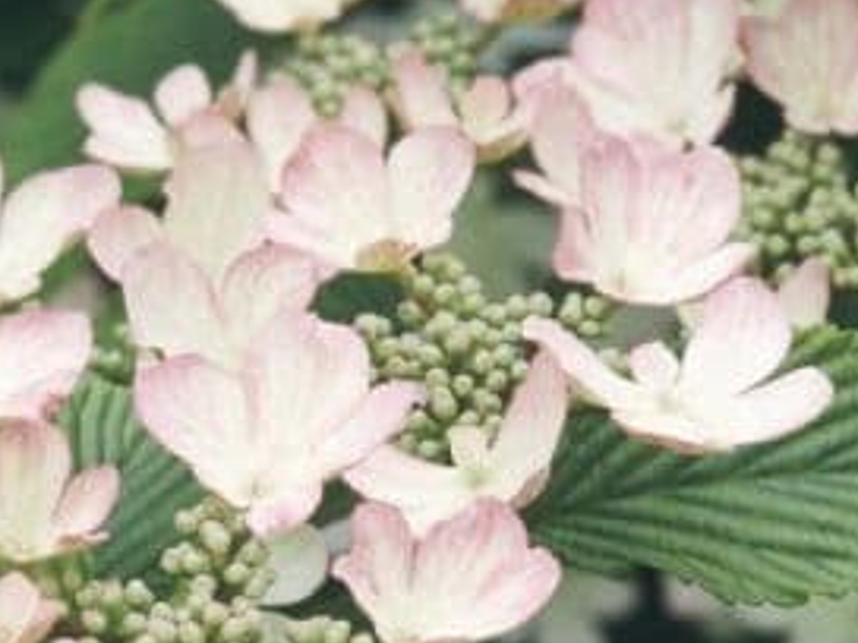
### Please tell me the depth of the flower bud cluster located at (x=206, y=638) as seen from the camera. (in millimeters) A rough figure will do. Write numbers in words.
five hundred twelve millimetres

